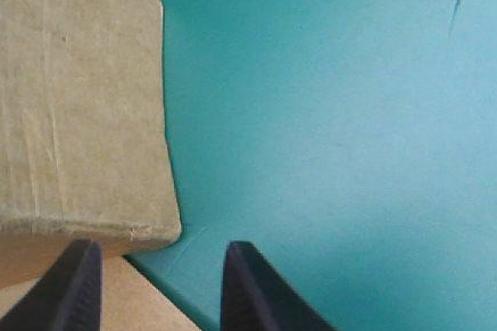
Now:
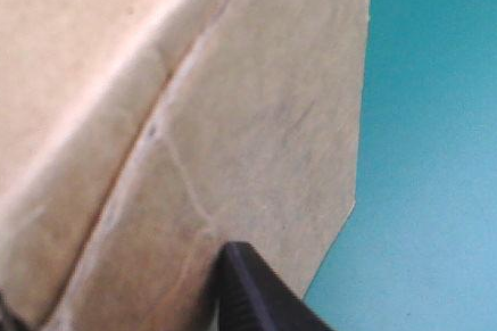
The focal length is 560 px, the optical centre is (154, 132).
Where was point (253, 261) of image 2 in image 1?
on the gripper
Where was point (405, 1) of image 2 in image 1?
out of view
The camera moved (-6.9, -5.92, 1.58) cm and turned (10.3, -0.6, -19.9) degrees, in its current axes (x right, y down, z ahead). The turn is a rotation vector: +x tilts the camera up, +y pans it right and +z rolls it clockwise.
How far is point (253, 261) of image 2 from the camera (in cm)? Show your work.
In image 1: it moves with the camera, so can't triangulate
Depth ≈ 10.7 cm
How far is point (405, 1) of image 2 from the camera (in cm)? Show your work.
In image 1: out of view, so can't triangulate
Depth ≈ 28.2 cm
